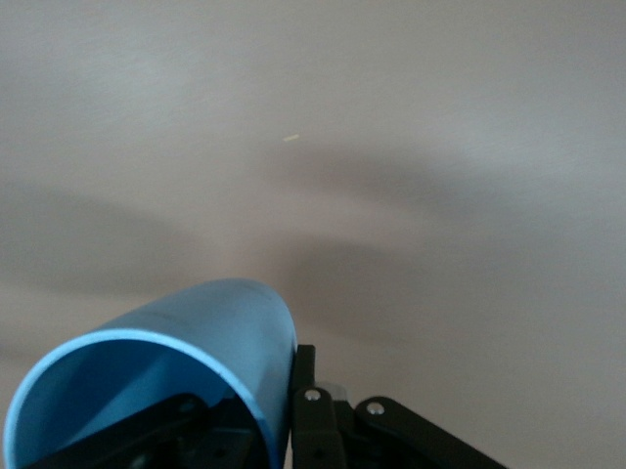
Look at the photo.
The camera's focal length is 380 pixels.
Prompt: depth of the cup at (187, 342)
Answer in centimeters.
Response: Estimated at 9.6 cm.

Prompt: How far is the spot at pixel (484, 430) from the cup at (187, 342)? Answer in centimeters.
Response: roughly 35.3 cm

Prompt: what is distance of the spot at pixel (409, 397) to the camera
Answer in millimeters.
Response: Approximately 335 mm.

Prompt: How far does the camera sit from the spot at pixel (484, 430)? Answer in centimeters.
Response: The spot at pixel (484, 430) sits about 35.1 cm away.

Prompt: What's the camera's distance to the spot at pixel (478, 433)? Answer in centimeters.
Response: About 35.1 cm from the camera.

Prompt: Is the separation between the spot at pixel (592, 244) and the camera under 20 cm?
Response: no

